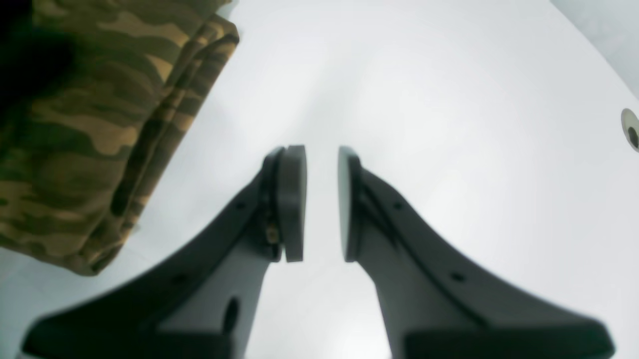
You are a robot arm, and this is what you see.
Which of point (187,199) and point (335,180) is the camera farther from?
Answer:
point (335,180)
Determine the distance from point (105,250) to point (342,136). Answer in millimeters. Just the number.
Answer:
204
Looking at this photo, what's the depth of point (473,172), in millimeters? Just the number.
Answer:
296
